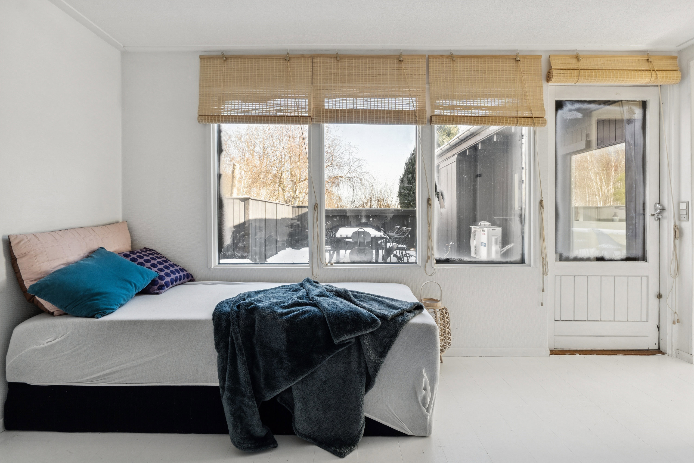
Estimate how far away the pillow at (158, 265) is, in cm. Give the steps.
Endpoints: (118, 254), (194, 279)
Physical span ≈ 52.8 cm
Apparent span = sqrt((194 - 118)^2 + (279 - 254)^2) = 80 px
Focal length ≈ 370 px
Distance from the camera = focal length * physical span / apparent span = 370 * 52.8 / 80 = 244.2 cm
